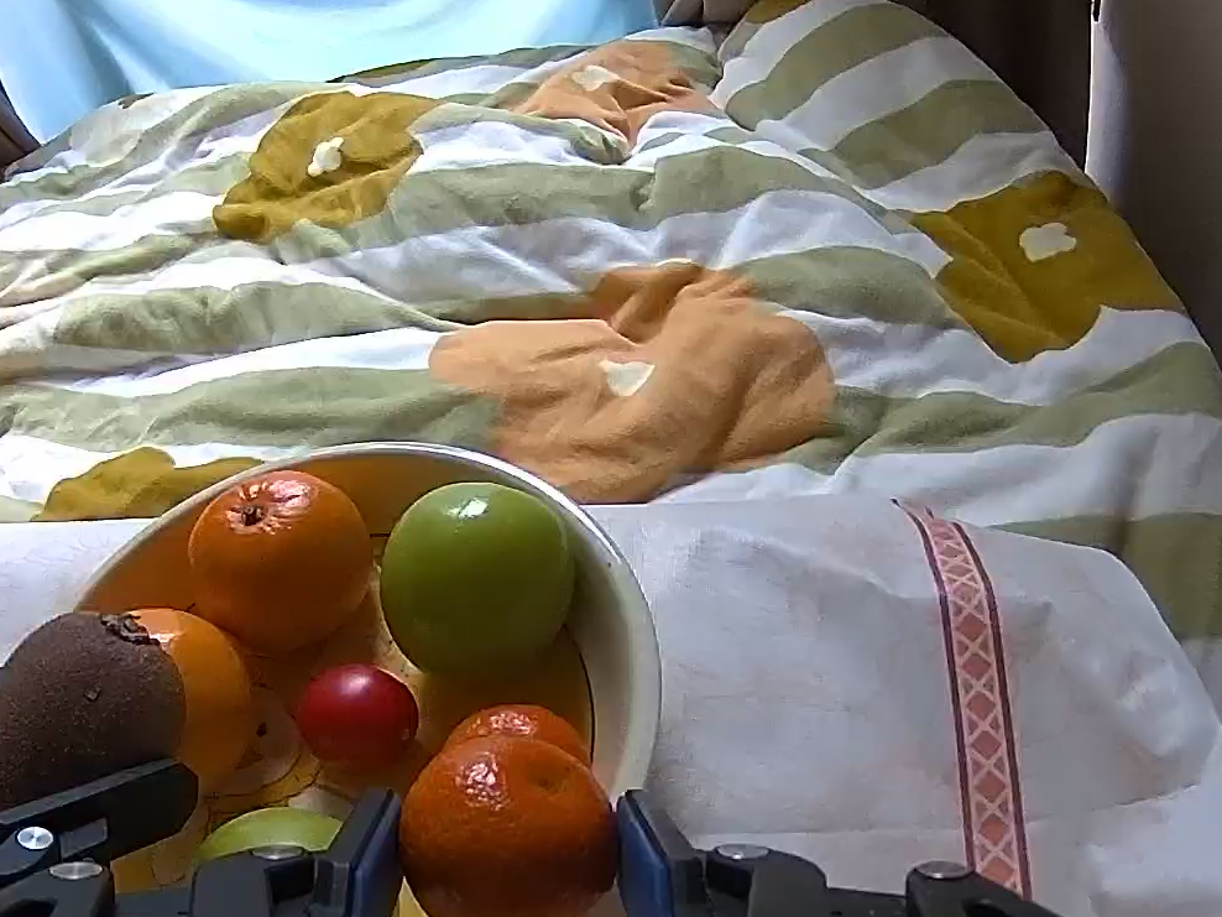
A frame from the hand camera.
Of the small shiny red fruit seen at (356, 712) and the smooth waxy green apple, which object has the smaller physical size?
The small shiny red fruit
How should the bowl seen at (630, 624) be displaced, using the camera's left/right, up/down and forward/back directions, so that it sits where the smooth waxy green apple seen at (479, 576) is?
Left 3.9 cm, up 1.3 cm and forward 0.5 cm
On the screen, which way vertically is the towel seen at (857, 634) from the mandarin? Up or down?
Up
The towel seen at (857, 634) is the goal; which way does the mandarin move relative to the camera: farther or closer?
Farther
In the camera view, which way is the smooth waxy green apple from the towel seen at (857, 634): left or right?
Left
In the wrist camera image, does the towel seen at (857, 634) need to be moved right or left to be at the small shiny red fruit seen at (356, 712)?
Left
To get to the towel seen at (857, 634), must the mandarin move right or left in the picture?
Right
